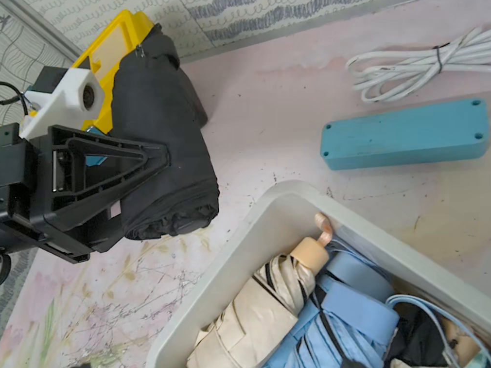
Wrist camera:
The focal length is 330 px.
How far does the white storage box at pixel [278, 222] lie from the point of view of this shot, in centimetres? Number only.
30
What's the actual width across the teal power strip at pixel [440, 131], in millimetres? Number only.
56
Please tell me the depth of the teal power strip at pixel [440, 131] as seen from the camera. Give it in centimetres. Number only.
33
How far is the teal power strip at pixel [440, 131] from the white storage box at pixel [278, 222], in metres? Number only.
0.19
